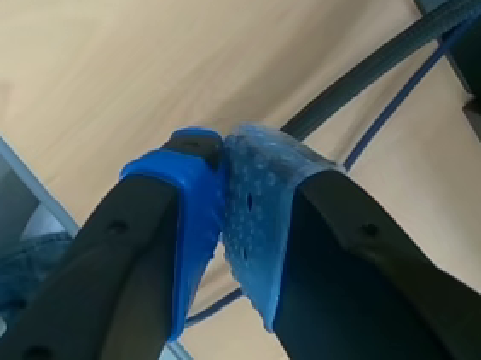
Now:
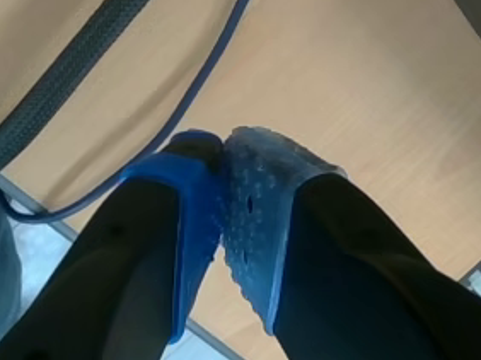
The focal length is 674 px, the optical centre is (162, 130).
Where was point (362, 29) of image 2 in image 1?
[432, 200]
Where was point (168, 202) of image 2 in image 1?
on the gripper
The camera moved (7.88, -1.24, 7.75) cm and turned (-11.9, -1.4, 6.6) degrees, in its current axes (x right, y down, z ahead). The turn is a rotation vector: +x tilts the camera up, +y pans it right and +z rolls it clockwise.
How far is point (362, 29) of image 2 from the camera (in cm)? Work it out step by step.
Same point in image 1: (432, 200)
Lens distortion: small
With the camera's turn undone = (432, 200) rotated by (11.9, 1.4, -6.6) degrees = (451, 27)
Parallax in x = 451 - 362 = 89 px
Pixels from centre = 451 - 162 = 289 px
Depth = (focal length * move right - pixels from centre * move ahead) / parallax = (674 * 7.88 - 289 * 7.75) / 89 = (5311.12 - 2239.75) / 89 = 3071.37 / 89 = 34.5 cm
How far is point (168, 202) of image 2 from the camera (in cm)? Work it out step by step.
Same point in image 1: it moves with the camera, so can't triangulate
Depth by eye ≈ 9.8 cm
